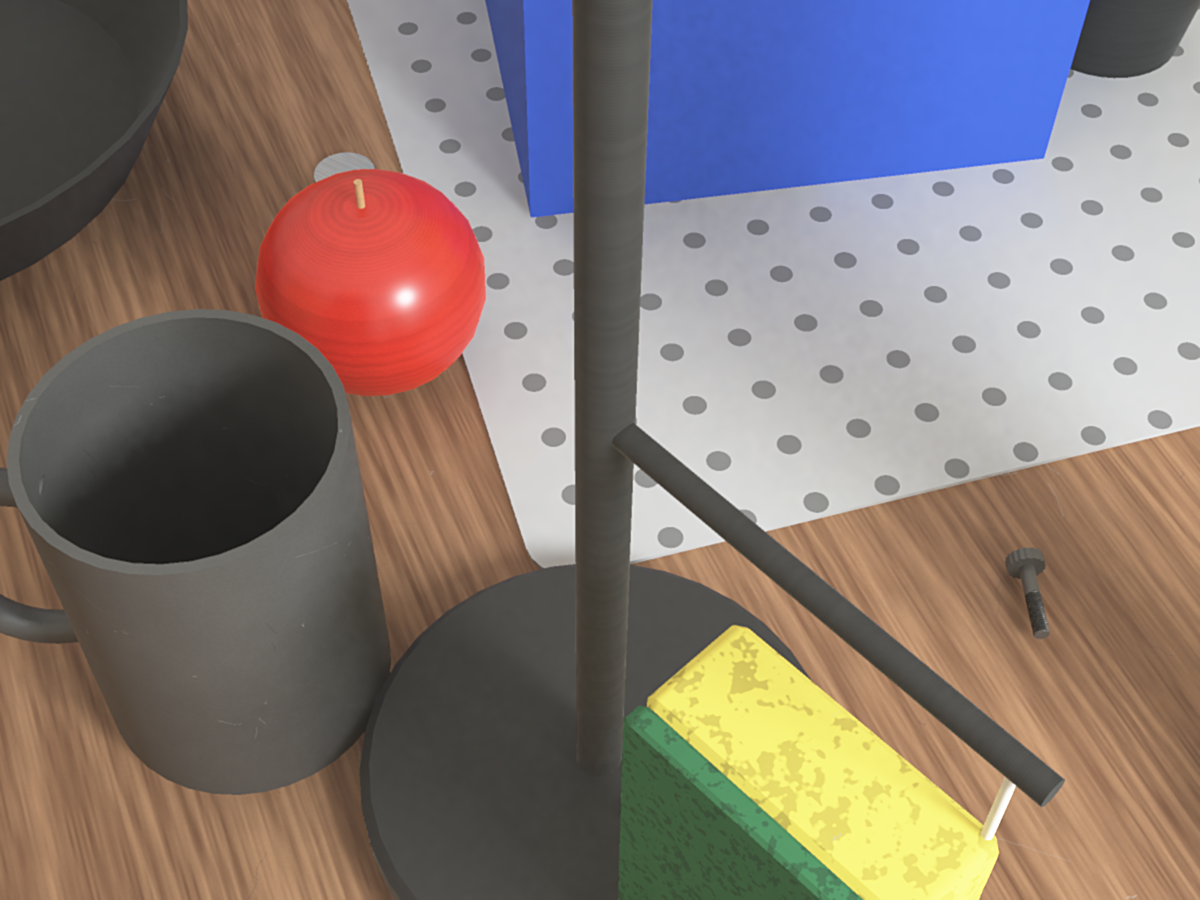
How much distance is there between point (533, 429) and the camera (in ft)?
1.844

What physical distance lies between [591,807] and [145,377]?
16.9 centimetres

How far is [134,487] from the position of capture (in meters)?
0.480

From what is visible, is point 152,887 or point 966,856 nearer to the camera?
point 966,856

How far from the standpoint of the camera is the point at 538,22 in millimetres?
555

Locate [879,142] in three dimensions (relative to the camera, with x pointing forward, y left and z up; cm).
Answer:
(62.5, -10.4, 11.5)

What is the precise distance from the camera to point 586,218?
0.301 meters

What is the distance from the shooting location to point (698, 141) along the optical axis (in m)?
0.609

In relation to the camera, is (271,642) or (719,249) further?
(719,249)

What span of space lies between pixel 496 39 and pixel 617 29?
1.375ft

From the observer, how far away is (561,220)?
62.3 cm

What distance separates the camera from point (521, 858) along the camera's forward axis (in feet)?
1.492

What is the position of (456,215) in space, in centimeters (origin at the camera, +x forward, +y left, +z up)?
(54.3, 4.7, 7.6)

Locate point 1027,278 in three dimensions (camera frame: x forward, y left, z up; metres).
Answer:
(0.607, -0.155, 0.062)

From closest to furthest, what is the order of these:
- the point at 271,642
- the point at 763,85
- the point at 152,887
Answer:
the point at 271,642
the point at 152,887
the point at 763,85

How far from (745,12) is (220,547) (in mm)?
248

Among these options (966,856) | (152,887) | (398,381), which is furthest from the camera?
(398,381)

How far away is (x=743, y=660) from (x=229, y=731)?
16.7 centimetres

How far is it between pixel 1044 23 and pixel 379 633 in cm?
32.0

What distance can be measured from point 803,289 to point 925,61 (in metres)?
0.092

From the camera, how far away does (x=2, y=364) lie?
58.0cm

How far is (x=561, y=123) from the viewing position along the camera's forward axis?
1.938 feet
